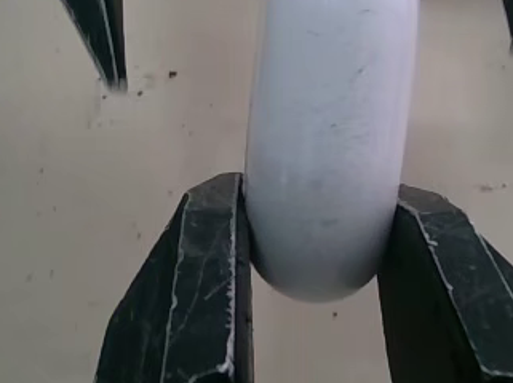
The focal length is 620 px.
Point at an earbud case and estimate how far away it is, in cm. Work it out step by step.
Location: (331, 96)
Opposite edges: (249, 100), (406, 121)
Apparent span = √((406 − 249)² + (121 − 100)²) = 158 px
Physical span ≈ 2.1 cm
Depth = focal length × physical span ÷ apparent span = 620 × 2.1 ÷ 158 = 8.2 cm
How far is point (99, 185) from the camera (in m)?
0.140
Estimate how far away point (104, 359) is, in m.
0.062
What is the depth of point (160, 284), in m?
0.068
